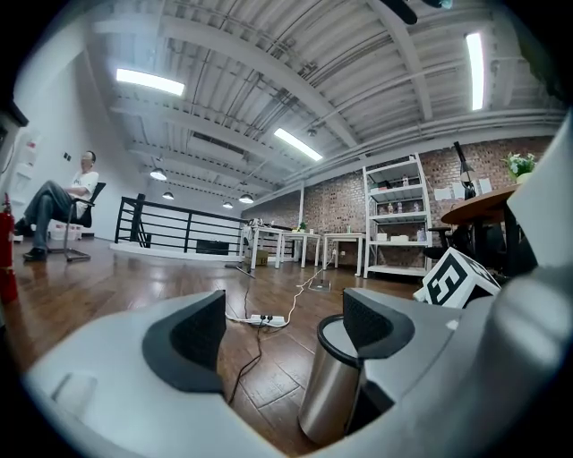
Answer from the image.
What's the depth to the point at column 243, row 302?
36.4 inches, roughly.
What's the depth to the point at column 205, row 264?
82.3 inches, roughly.
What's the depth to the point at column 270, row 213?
222.2 inches, roughly.
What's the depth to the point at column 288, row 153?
138.9 inches, roughly.
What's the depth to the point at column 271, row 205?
224.7 inches, roughly.
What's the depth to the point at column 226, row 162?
154.7 inches, roughly.
